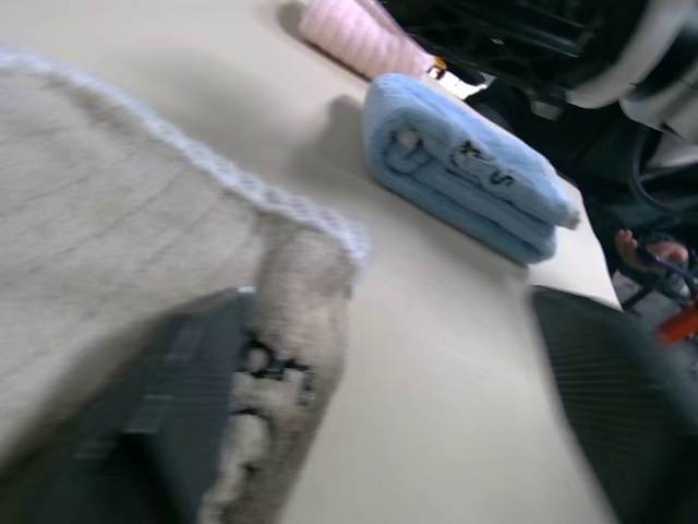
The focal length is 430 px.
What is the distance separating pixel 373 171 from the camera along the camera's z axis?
0.257m

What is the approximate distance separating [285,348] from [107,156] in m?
0.074

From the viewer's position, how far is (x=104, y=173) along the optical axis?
11.3 cm

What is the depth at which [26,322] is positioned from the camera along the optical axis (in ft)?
0.259

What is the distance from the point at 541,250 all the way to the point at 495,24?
0.179 metres

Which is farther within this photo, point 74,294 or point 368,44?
point 368,44

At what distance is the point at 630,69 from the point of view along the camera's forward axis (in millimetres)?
143

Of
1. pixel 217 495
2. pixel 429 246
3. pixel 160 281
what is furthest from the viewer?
pixel 429 246

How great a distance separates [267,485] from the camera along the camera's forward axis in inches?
3.39

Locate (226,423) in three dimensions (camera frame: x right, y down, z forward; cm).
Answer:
(-2.5, 3.1, 8.4)

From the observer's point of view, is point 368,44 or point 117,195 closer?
point 117,195

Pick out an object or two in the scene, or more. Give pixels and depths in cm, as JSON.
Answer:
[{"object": "towel", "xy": [131, 240], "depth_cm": 10.3}]

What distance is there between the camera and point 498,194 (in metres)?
0.265

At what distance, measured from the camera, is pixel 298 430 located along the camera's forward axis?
0.099 m

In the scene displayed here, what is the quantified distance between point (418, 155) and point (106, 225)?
192 mm

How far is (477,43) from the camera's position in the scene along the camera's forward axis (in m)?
0.136

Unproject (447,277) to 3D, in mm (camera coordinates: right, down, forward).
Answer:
(50, 6, 225)

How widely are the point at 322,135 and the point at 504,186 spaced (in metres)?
0.118
